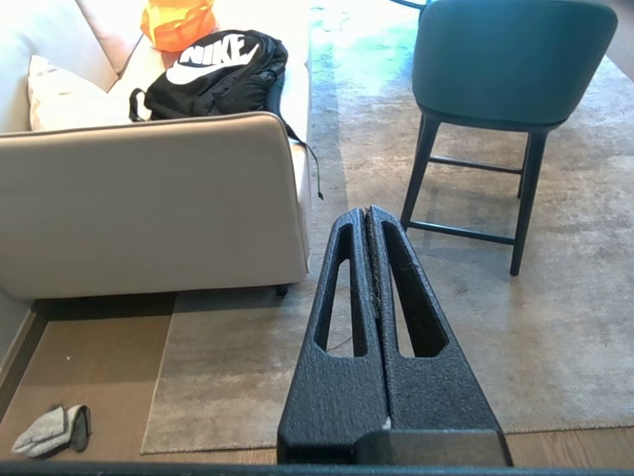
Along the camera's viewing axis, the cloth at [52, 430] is 105 cm out.
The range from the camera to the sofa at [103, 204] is 94 cm.
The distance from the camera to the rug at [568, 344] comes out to 114 cm.
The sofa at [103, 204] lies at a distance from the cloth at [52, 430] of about 58 cm.
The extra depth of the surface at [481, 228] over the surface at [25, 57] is 34 cm.
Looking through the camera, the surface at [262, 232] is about 102 cm away.
